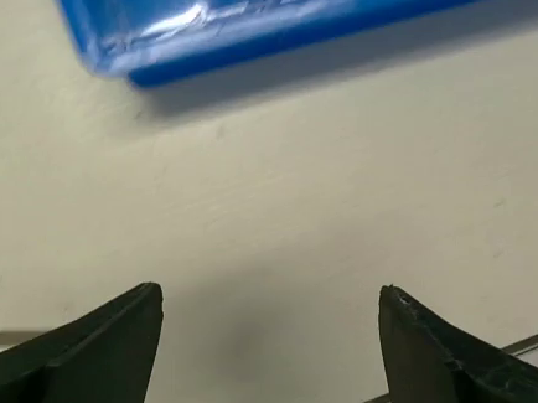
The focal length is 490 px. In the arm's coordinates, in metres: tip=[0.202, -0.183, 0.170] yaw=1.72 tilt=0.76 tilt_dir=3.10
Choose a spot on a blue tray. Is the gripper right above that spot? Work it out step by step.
Blue tray: pixel (155, 13)
Where the gripper would land: (235, 230)
Gap right in the image ≈ -0.043 m
Gap up in the image ≈ 0.125 m
Image right, in the arm's axes = (cos(yaw), sin(yaw)) = (cos(1.72), sin(1.72)) = (-0.149, 0.989)
Image up, in the arm's axes = (-sin(yaw), cos(yaw)) = (-0.989, -0.149)
Move = gap right · image right + gap up · image up = -0.043 · (-0.149, 0.989) + 0.125 · (-0.989, -0.149) = (-0.117, -0.061) m
Target = tip + move = (0.202, -0.183) + (-0.117, -0.061) = (0.085, -0.244) m
Length of the move = √((-0.117)² + (-0.061)²) = 0.132 m
Lined up (within 0.02 m)? 0.132 ≥ 0.02, so no
